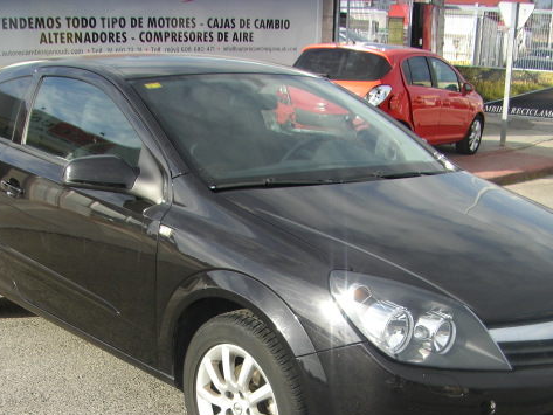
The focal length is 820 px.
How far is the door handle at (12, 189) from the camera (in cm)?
376.6
